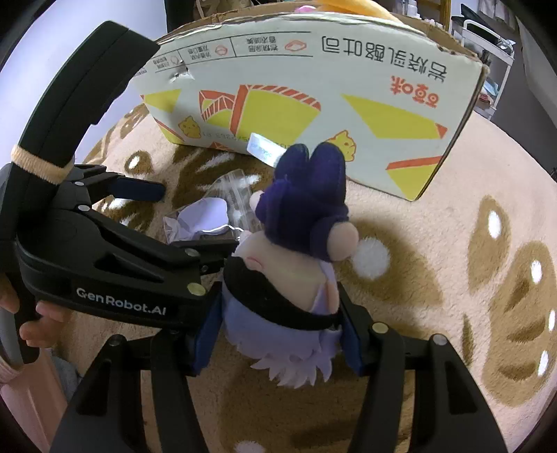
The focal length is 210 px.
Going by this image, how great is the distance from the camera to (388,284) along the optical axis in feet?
0.380

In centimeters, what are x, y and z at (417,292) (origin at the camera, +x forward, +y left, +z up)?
(10.9, -8.7, -3.8)

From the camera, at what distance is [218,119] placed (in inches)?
5.47

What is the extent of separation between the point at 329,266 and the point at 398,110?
0.082m

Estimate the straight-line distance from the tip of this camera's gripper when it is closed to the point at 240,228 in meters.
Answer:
0.049

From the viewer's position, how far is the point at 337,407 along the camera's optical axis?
9.1 cm

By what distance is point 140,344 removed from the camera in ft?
0.216

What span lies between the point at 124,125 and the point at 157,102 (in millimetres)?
269

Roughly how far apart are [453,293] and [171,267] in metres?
0.162

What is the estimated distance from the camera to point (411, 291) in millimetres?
110

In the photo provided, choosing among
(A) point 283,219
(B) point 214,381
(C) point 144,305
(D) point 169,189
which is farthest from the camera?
(D) point 169,189

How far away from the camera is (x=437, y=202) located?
0.128 metres

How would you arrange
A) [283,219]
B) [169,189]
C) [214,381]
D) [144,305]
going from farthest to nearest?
1. [169,189]
2. [214,381]
3. [283,219]
4. [144,305]

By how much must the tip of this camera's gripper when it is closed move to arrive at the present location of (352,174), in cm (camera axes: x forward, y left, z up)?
(0.7, -5.0, 7.5)

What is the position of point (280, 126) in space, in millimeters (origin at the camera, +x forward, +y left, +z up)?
(125, -2, 66)

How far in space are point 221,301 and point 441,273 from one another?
0.135 meters

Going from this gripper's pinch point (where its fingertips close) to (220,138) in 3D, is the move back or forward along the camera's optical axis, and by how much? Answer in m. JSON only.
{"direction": "forward", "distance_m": 0.032}

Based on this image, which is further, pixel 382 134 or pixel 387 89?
pixel 382 134

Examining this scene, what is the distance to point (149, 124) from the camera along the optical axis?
0.798ft

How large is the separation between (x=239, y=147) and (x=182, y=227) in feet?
0.254

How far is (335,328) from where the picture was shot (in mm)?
89

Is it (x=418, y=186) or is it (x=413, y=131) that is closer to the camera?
(x=413, y=131)

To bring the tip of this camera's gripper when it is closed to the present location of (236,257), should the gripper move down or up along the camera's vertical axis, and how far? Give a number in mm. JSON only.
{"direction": "up", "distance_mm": 25}

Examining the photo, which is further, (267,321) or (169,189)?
(169,189)

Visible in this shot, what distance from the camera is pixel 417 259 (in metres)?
0.117

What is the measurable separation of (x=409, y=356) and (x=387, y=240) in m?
0.081

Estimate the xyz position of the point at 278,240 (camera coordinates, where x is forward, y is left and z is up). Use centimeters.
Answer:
(8.7, 0.0, -0.4)
